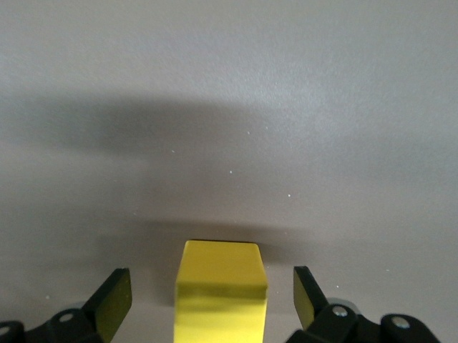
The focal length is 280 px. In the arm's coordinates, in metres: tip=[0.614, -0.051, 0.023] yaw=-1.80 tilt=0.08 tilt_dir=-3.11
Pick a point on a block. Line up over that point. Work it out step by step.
Block: pixel (222, 289)
Where the gripper would land: (212, 273)
Offset right in the image ≈ 0.006 m
Offset up in the image ≈ 0.002 m
Image right, in the arm's axes = (cos(yaw), sin(yaw)) = (cos(-1.80), sin(-1.80)) = (-0.227, -0.974)
Image up, in the arm's axes = (-sin(yaw), cos(yaw)) = (0.974, -0.227)
Move = offset right · image right + offset up · image up = 0.006 · (-0.227, -0.974) + 0.002 · (0.974, -0.227) = (0.001, -0.006) m
Goal = tip + move = (0.614, -0.051) + (0.001, -0.006) = (0.615, -0.057) m
Distance to move = √(0.001² + (-0.006)²) = 0.006 m
Lined up to begin with (within 0.02 m)? 0.006 < 0.02, so yes
